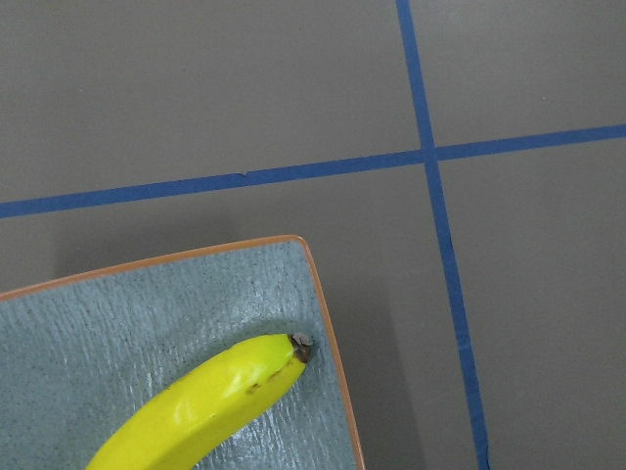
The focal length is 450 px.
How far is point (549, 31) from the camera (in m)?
0.352
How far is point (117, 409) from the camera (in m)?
0.254
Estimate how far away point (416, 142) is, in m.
0.333
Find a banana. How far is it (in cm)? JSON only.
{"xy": [231, 389], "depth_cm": 22.9}
